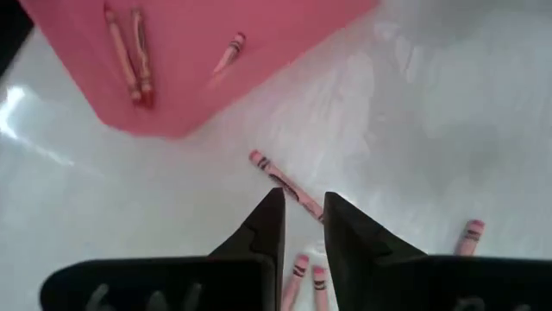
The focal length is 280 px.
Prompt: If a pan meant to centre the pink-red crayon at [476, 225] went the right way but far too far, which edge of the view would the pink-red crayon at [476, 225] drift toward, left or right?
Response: Left

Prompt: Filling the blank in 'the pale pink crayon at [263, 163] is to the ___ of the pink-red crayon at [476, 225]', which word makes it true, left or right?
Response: Left

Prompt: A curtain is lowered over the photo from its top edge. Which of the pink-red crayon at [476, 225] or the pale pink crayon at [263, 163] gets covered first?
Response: The pale pink crayon

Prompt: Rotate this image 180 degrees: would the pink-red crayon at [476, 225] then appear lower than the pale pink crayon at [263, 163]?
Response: No

